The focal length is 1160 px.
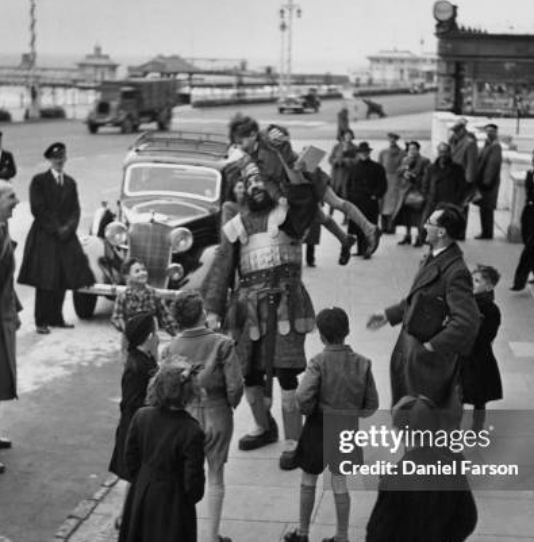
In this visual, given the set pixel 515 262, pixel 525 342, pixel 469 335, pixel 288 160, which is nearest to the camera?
pixel 469 335

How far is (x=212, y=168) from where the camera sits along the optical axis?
47.1ft

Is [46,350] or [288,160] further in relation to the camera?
[46,350]

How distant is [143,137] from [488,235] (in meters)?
6.24

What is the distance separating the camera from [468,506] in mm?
4786

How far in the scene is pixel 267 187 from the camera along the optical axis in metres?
8.09

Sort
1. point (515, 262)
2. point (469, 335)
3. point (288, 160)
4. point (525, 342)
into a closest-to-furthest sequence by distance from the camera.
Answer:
point (469, 335) → point (288, 160) → point (525, 342) → point (515, 262)

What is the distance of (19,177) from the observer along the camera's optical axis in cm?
2757

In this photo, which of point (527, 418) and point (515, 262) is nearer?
point (527, 418)

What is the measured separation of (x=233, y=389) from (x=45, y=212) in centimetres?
652

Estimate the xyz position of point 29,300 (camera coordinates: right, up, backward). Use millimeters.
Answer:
(-3000, -375, -14614)

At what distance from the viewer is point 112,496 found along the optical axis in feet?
26.5

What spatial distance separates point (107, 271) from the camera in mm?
13326

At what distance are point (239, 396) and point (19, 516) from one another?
1.99 meters

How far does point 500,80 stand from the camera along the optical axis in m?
36.3

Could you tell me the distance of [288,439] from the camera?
26.9 feet

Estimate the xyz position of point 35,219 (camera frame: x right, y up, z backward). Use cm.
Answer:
(-255, 57, -1282)

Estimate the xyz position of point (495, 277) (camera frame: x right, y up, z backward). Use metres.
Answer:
(1.62, -0.05, -8.25)

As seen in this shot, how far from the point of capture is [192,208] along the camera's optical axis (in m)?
13.9

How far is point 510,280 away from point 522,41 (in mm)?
22959

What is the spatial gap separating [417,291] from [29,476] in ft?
10.7

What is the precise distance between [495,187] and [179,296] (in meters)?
12.1

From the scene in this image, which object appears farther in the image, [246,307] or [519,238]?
[519,238]
